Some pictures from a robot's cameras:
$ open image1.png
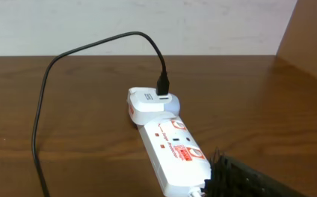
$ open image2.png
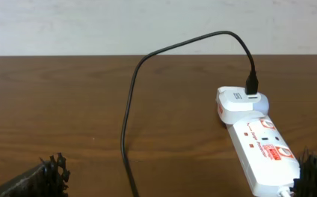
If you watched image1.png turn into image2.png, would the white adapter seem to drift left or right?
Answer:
right
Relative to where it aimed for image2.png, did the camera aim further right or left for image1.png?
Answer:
right
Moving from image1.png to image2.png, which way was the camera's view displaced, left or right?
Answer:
left
